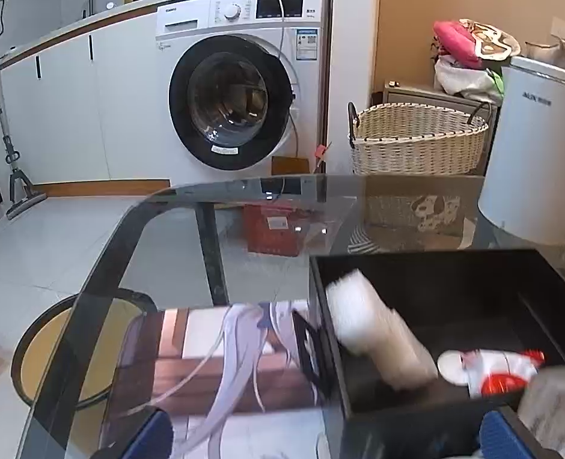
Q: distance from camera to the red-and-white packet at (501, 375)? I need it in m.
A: 0.190 meters or so.
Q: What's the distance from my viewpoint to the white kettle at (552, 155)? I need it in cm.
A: Roughly 34.0 centimeters.
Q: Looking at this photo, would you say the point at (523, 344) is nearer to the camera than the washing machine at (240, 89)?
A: Yes
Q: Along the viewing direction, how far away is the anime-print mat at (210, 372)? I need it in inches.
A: 9.5 inches or so.
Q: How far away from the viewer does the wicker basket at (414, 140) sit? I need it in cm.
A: Approximately 90.6 centimeters.
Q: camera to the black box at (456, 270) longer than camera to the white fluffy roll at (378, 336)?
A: Yes
